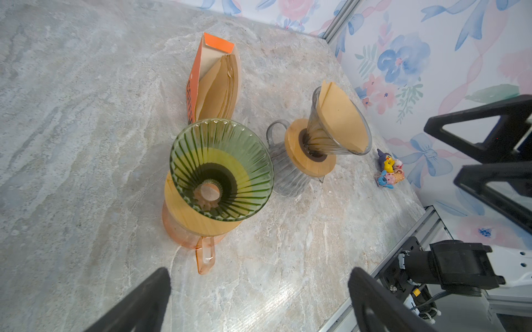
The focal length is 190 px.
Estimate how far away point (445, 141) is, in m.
0.206
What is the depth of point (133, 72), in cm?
33.8
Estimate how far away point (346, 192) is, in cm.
47.4
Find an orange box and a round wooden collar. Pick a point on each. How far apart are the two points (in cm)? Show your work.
Orange box: at (215, 46), depth ≈ 29.9 cm
Round wooden collar: at (198, 224), depth ≈ 19.5 cm
Gap across the image ≈ 23.9 cm
Depth gap = 29.9 − 19.5 = 10.4 cm
Distance = √(gap across the image² + depth gap²) = √(23.9² + 10.4²) = 26.1 cm
